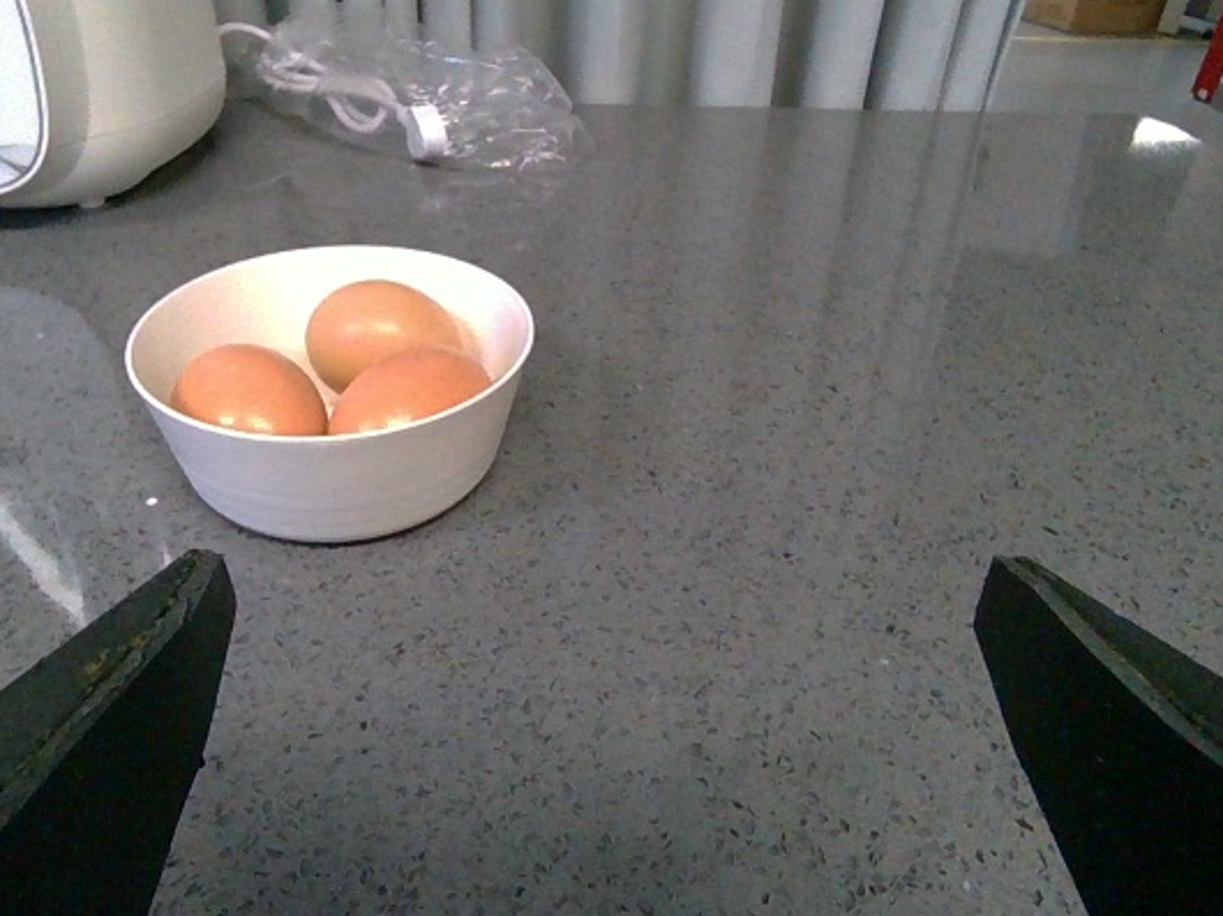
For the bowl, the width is 10.2 centimetres.
